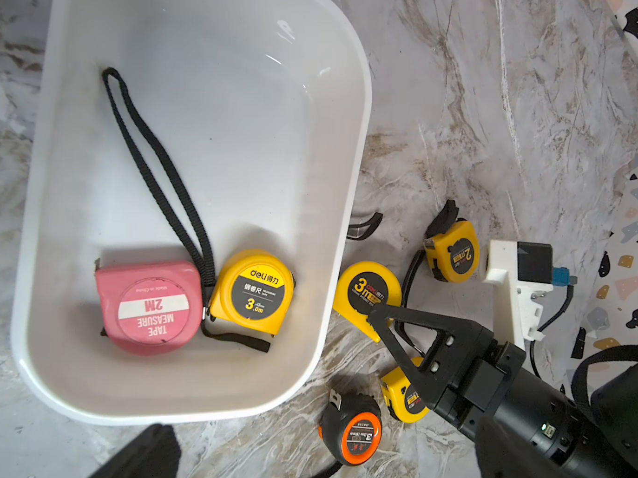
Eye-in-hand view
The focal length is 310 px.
depth from camera for the pink tape measure @ (149, 304)
(in centimeters) Answer in JSON.
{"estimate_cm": 20.3}
Would the gripper still be short of the white storage box @ (195, 404) after advancing 19 centimeters in the direction it points? Answer in JSON.
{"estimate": false}
Distance from the jaw tips to the yellow tape measure @ (251, 291) along the approach axis in centimeters? Answer in JSON.
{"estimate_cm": 13.2}
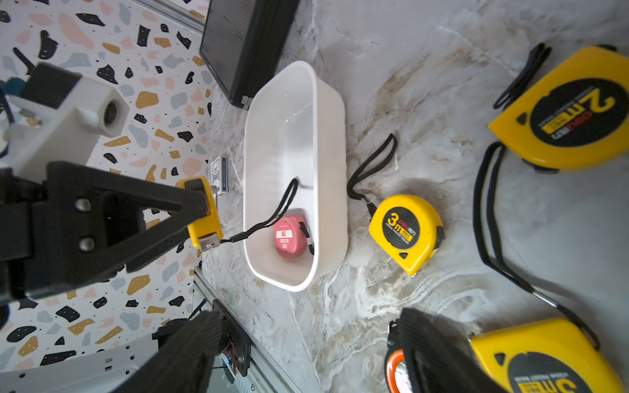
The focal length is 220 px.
depth from camera for the loose yellow tapes @ (405, 231)
(in centimeters) Answer in JSON.
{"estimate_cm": 18.9}
